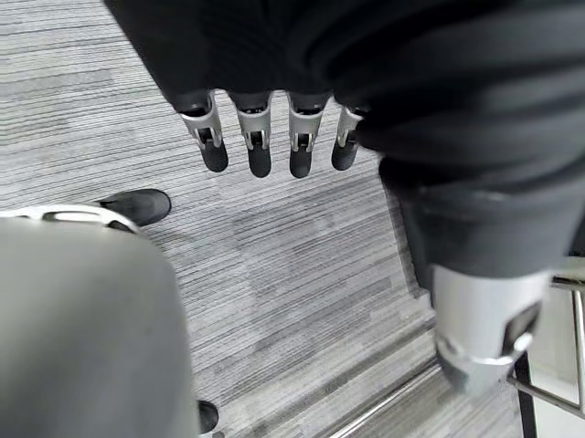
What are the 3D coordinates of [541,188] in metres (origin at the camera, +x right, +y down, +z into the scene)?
(0.038, -0.008, 0.045)

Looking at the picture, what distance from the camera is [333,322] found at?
736mm

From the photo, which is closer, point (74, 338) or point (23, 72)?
point (74, 338)

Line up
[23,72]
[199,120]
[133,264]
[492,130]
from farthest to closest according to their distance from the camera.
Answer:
[23,72], [133,264], [199,120], [492,130]

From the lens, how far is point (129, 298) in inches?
6.30

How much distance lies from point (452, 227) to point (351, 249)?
706 mm

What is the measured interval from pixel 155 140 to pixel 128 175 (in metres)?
0.084

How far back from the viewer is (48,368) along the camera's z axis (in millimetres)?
110

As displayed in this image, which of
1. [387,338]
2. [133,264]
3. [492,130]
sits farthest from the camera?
[387,338]

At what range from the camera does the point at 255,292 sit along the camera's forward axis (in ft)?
2.118

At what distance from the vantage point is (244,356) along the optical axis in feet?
2.103

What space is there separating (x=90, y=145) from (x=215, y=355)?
0.471 meters

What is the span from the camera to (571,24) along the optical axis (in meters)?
0.034

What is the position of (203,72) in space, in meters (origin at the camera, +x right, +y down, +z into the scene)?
(-0.024, -0.041, 0.072)

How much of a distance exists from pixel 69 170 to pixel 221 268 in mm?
320

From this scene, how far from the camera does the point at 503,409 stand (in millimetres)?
1022

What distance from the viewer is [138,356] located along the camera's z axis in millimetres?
144

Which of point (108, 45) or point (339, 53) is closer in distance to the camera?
point (339, 53)

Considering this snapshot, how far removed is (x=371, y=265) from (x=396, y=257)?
8.8 cm

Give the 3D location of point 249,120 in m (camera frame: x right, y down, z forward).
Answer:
(-0.025, -0.057, 0.142)

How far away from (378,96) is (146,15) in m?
0.046

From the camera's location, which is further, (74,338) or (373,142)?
(74,338)

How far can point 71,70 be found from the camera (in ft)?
1.611
